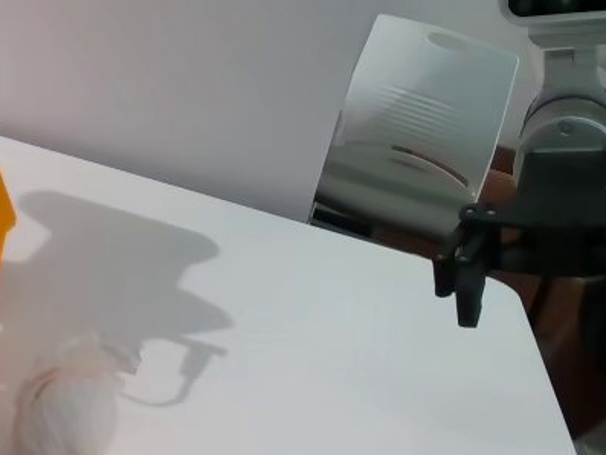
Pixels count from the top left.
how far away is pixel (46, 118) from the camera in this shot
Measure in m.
0.839

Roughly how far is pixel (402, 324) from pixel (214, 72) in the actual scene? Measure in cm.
28.6

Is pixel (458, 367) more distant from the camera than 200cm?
No.

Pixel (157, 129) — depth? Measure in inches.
33.0

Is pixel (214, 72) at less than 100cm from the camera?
Yes.

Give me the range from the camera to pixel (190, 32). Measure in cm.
80.6

